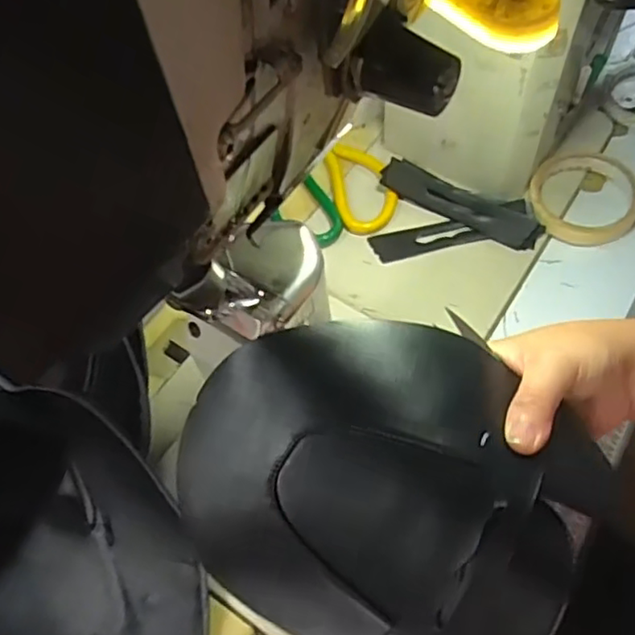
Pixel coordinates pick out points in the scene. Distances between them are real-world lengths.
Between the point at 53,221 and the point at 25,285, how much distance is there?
0.036 m

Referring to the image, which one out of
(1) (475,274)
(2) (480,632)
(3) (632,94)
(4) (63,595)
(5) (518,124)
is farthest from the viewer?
(3) (632,94)

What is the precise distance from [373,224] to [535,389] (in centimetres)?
25.4

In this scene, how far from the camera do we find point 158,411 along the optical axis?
0.447 metres

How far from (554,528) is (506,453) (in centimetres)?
3.8

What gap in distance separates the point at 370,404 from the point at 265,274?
0.252 feet

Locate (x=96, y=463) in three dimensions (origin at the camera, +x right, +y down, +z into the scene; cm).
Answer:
(-13.6, 9.1, 41.6)

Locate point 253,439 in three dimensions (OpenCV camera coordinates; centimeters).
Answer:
(-2.8, 5.4, 29.0)

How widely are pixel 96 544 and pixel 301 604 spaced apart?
0.172 m

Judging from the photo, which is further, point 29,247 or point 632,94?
point 632,94

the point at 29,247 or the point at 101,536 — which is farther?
the point at 101,536

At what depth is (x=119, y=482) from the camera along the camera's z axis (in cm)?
40.7

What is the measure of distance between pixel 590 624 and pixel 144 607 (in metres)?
0.252

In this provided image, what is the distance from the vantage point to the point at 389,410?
285 mm

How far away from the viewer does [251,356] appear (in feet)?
0.956

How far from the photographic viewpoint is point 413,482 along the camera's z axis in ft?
0.933

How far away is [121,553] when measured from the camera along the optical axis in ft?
1.328

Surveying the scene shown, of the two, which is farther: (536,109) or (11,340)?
(536,109)

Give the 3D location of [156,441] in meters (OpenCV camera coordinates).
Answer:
(-0.107, 0.083, 0.445)

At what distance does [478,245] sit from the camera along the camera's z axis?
50.7 cm

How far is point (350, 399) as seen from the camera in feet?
0.943

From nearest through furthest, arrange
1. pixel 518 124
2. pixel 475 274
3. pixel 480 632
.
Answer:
pixel 480 632 < pixel 518 124 < pixel 475 274

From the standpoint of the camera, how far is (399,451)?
0.931 feet
